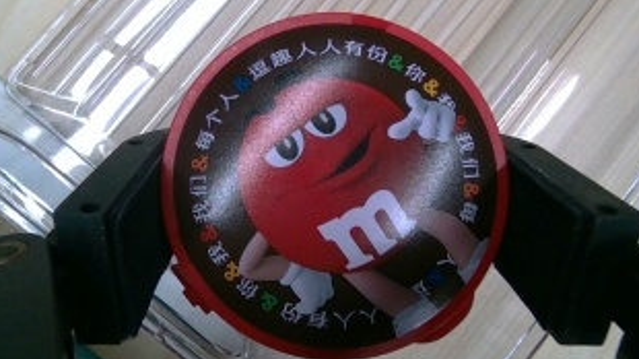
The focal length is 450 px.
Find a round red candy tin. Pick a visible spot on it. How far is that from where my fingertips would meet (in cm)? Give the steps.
Where the fingertips would meet: pixel (336, 169), depth: about 11.2 cm
Round red candy tin: pixel (334, 161), depth: about 8.2 cm
Ahead = object depth - fingertip depth = 8.2 - 11.2 = -3.0 cm
Right of the fingertips: about -0.3 cm
Down from the fingertips: about -0.2 cm
Distance = sqrt(ahead^2 + right^2 + down^2) = sqrt((-3.0)^2 + (-0.3)^2 + (-0.2)^2) = 3.0 cm
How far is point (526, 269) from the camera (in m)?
0.084
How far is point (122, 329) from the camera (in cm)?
7.3
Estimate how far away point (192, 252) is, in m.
0.083
